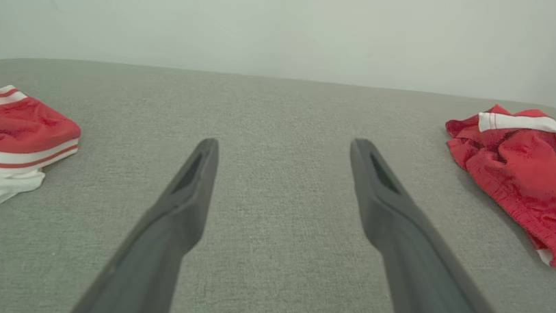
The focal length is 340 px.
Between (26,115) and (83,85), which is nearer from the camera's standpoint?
(26,115)

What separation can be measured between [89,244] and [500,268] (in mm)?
309

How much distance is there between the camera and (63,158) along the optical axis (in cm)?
27.4

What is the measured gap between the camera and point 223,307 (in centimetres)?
21.7

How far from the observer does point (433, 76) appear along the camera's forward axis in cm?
70.7

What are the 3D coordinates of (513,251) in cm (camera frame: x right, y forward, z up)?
(20.1, 29.1, -8.1)

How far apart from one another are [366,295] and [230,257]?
0.097 m

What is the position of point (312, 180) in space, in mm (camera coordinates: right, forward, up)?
(30, 303, -21)

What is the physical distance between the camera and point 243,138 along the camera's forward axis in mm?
333

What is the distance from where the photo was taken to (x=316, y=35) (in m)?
0.608

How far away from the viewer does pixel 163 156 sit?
29.5 cm

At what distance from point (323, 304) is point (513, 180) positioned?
203 millimetres

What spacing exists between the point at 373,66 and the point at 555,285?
0.489m

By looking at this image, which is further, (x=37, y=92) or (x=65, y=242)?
(x=37, y=92)

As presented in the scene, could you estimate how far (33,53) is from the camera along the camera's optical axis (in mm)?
549

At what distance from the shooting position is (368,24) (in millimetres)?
609

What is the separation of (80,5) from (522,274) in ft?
2.188

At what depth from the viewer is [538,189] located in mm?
288

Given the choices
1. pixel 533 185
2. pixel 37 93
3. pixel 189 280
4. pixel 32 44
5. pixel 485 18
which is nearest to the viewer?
pixel 189 280

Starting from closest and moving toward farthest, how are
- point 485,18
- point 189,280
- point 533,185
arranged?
point 189,280 < point 533,185 < point 485,18

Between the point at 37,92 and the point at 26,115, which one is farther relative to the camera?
the point at 37,92

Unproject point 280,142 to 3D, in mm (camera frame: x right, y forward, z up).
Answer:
(1, 338, 15)

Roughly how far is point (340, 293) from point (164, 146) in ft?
0.623
